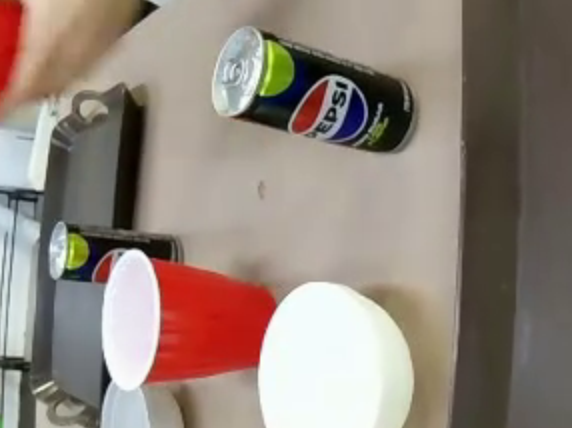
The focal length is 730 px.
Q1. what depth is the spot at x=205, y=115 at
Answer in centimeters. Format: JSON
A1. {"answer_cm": 66.5}

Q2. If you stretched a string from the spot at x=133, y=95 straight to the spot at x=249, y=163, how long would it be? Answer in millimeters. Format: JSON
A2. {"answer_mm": 296}

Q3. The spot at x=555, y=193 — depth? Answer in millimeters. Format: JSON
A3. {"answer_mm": 338}

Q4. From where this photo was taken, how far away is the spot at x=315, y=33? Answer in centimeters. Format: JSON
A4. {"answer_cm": 53.2}

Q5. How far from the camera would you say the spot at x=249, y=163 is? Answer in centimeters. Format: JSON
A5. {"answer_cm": 58.6}

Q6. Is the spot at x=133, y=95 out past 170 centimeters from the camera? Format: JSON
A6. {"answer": false}

